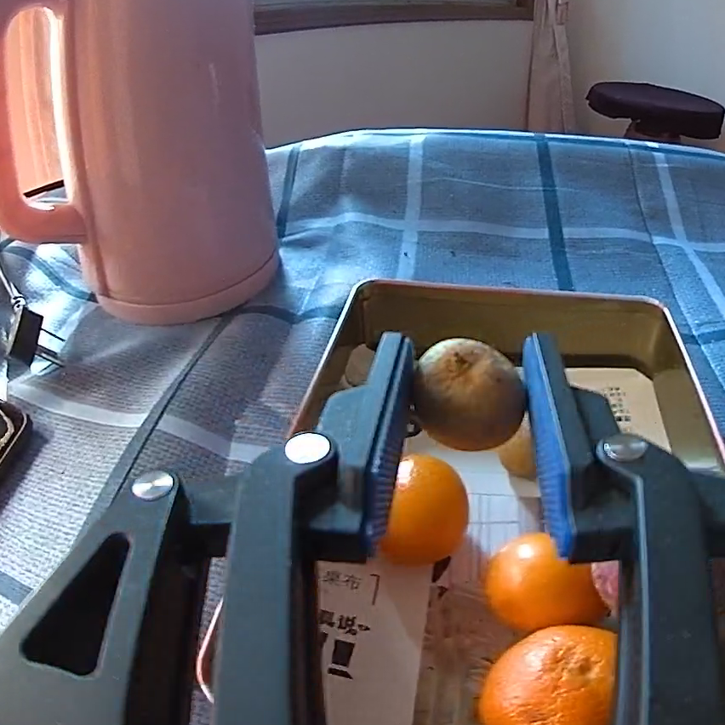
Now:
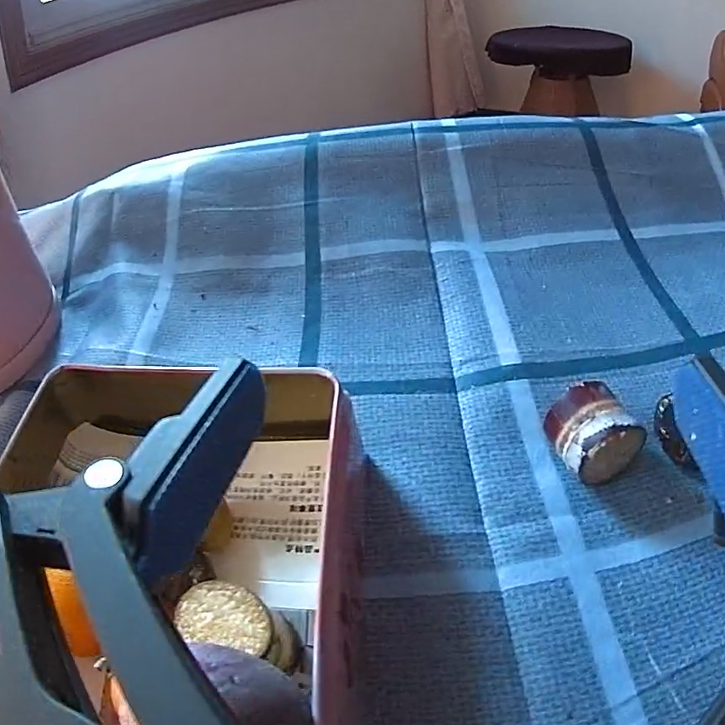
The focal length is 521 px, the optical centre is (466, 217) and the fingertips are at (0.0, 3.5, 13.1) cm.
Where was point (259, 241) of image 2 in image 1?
[504, 213]
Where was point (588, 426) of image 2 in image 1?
out of view
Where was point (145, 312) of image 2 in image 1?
[396, 259]
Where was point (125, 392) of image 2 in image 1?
[424, 313]
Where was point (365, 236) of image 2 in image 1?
[599, 223]
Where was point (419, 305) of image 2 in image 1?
[653, 281]
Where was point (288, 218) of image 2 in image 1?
[527, 198]
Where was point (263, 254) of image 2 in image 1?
[508, 225]
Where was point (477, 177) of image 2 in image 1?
[681, 191]
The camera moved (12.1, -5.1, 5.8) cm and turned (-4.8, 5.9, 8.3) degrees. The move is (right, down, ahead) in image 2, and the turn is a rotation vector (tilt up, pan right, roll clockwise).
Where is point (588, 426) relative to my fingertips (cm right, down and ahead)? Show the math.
Match in image 1: out of view, so can't triangulate
Estimated depth ≈ 18.2 cm
Right of the camera ≈ 4.6 cm
Down from the camera ≈ 7.9 cm
From the fingertips = (right, down, depth) − fingertips = (4.6, 7.9, 18.2) − (0.0, 3.5, 13.1) = (4.6, 4.4, 5.1) cm
Between the fingers? no
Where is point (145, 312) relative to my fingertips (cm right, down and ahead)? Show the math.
Match in image 1: (396, 259)
Lens distortion: too large to triangulate
Estimated depth ≈ 27.5 cm
Right of the camera ≈ -19.9 cm
Down from the camera ≈ 5.9 cm
From the fingertips = (right, down, depth) − fingertips = (-19.9, 5.9, 27.5) − (0.0, 3.5, 13.1) = (-19.9, 2.4, 14.4) cm
Between the fingers? no
